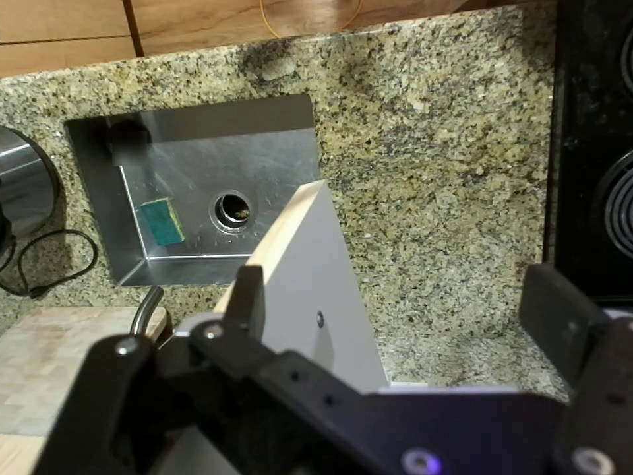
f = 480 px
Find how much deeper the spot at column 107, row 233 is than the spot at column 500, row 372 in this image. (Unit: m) 0.181 metres.
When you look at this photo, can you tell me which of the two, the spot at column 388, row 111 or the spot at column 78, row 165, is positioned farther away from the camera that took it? The spot at column 78, row 165.
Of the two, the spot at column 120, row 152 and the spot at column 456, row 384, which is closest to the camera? The spot at column 456, row 384.
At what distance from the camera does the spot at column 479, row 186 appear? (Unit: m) 0.875 metres.
